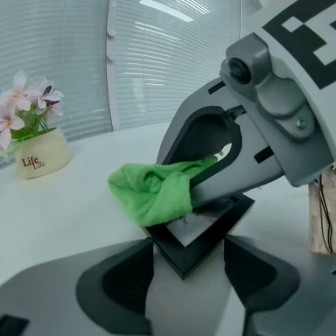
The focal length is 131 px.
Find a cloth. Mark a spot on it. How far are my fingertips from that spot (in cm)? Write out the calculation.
Where the fingertips would meet: pixel (196, 232), depth ≈ 11.0 cm
Cloth: pixel (151, 194), depth ≈ 11.8 cm
Forward = object depth − fingertip depth = 11.8 − 11.0 = 0.8 cm
Right of the fingertips ≈ -4.0 cm
Down from the fingertips ≈ -3.2 cm
Distance = √(forward² + right² + down²) = √(0.8² + (-4.0)² + (-3.2)²) = 5.2 cm
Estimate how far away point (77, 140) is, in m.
0.395
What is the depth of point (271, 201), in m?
0.155
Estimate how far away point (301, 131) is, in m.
0.068
